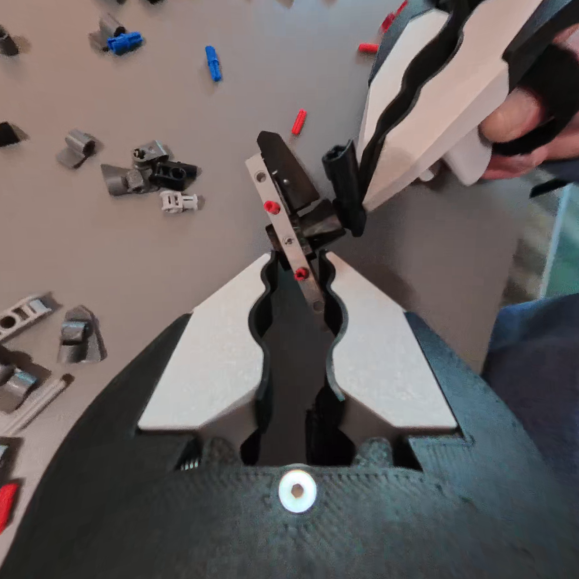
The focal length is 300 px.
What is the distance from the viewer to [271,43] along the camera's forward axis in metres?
0.172

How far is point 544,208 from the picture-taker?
190.0 centimetres

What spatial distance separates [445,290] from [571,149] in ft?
0.352

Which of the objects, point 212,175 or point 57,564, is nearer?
point 57,564

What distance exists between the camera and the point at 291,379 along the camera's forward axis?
15.3 cm

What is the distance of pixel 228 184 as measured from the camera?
0.154 meters

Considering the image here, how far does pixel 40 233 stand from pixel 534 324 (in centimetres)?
29.7

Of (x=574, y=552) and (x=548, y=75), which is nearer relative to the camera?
(x=574, y=552)

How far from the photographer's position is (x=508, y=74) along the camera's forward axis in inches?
3.95

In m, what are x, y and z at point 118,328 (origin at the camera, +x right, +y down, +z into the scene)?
(-0.073, 0.017, 0.130)

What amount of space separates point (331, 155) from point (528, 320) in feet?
0.694

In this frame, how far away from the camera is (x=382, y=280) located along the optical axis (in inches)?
7.07

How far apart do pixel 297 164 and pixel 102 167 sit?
3.34 inches

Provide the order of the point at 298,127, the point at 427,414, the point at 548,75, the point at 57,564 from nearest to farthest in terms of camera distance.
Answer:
the point at 57,564 → the point at 427,414 → the point at 548,75 → the point at 298,127

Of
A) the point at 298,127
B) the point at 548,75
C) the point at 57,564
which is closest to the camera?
the point at 57,564

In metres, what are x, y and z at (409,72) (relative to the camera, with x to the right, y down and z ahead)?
(0.052, -0.093, 0.125)

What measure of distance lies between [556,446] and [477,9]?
203mm

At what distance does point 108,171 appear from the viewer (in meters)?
0.132

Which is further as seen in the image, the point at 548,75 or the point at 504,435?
the point at 548,75

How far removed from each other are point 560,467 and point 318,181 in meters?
0.191

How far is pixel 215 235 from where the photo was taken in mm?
149

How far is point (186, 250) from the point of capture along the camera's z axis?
143 mm

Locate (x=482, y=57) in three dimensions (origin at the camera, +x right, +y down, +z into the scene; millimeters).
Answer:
(69, -83, 103)
